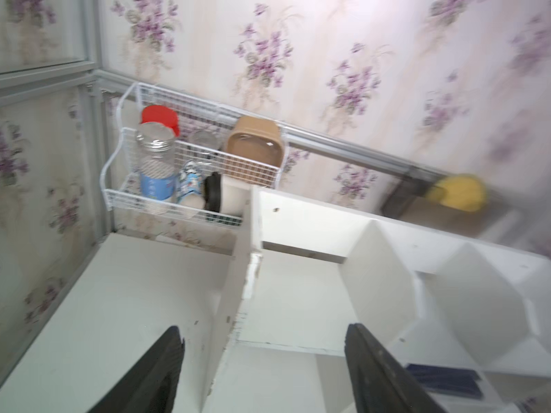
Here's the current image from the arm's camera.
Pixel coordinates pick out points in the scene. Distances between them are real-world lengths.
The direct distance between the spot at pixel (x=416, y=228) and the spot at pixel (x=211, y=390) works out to 0.39 meters.
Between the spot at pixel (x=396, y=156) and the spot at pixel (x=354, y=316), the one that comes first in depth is the spot at pixel (x=354, y=316).
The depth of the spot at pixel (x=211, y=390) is 0.34 meters.
